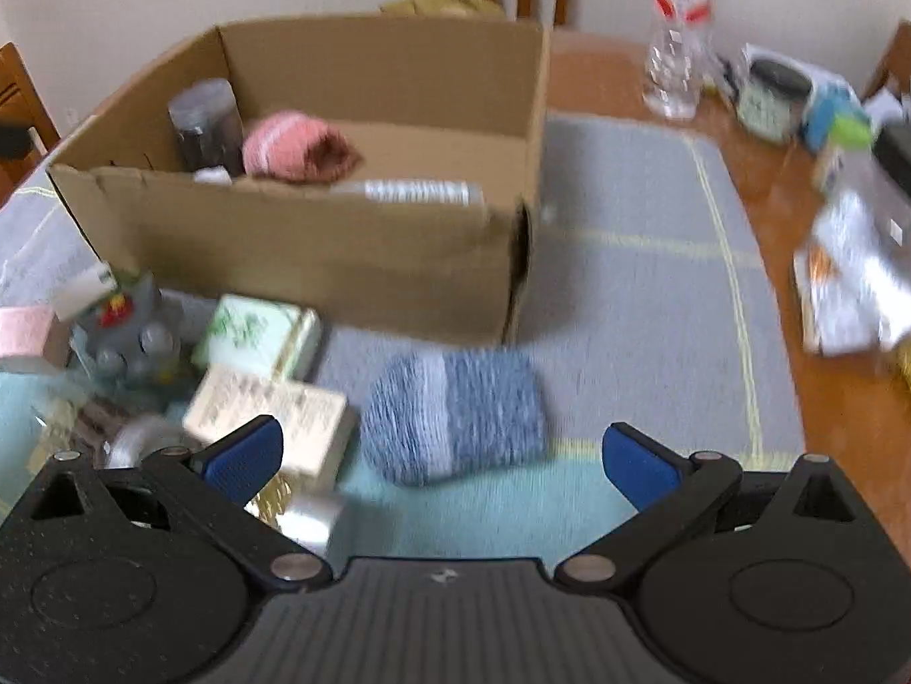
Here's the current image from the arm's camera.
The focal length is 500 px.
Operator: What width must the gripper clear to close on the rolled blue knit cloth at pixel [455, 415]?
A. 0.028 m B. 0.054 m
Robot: B
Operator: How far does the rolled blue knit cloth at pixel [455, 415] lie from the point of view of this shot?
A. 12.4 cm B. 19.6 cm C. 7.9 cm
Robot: B
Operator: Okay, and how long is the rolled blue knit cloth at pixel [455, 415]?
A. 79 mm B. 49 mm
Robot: A
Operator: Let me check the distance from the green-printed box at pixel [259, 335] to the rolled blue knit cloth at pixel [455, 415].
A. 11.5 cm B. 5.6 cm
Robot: A
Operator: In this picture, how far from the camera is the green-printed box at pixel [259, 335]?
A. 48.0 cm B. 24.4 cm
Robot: B
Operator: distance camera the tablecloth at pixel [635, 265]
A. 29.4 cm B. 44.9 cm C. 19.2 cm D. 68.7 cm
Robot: A
